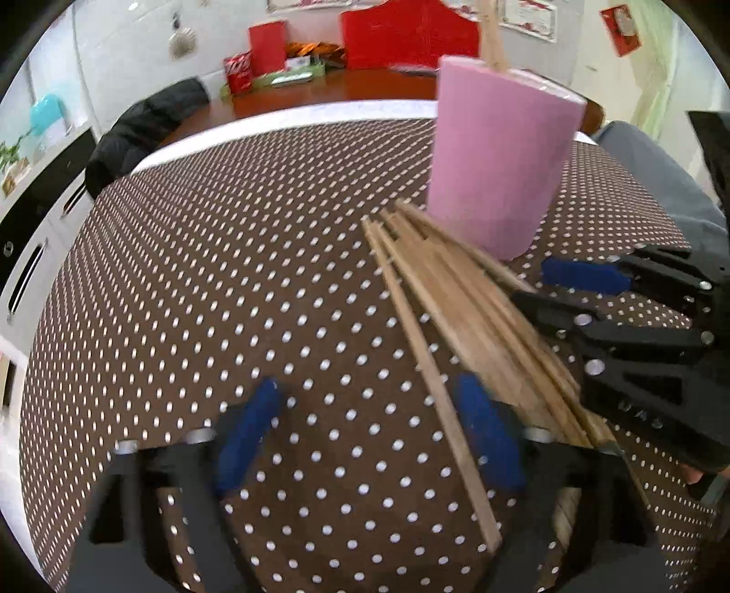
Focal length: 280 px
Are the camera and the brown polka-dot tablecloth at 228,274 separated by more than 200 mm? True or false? False
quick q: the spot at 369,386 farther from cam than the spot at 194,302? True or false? False
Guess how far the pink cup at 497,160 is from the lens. 108 mm
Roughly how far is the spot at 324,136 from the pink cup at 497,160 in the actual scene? 224 mm
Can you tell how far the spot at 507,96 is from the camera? 81 mm
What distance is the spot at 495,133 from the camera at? 98 mm
